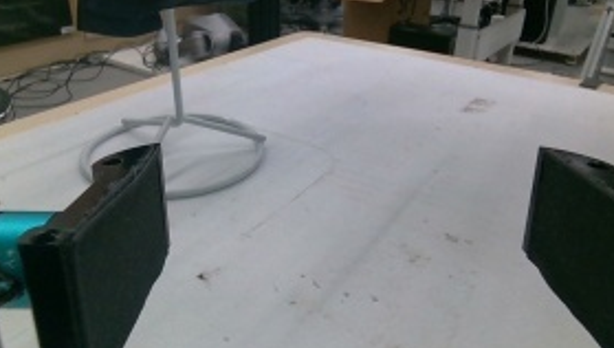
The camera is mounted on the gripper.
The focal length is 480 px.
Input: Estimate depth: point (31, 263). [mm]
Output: 62
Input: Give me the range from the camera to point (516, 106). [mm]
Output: 494
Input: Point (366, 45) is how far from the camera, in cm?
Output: 70.0
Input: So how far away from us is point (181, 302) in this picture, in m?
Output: 0.232
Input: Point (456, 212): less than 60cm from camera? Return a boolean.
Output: True
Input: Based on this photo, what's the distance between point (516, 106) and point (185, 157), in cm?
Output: 34.0
